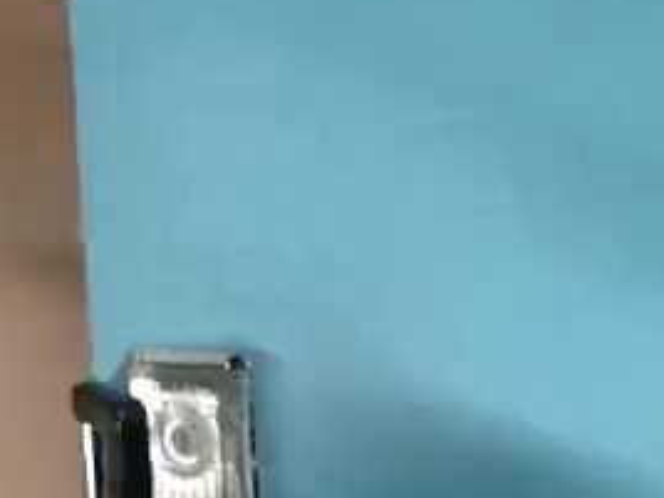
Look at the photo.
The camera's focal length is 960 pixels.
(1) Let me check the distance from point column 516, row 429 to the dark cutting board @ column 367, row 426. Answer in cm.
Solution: I can't tell, because I don't see any dark cutting board.
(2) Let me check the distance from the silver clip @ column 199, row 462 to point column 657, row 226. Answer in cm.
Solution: roughly 6.5 centimeters
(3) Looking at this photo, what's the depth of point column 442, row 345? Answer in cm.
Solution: About 12.7 centimeters.
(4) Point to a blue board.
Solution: column 556, row 137
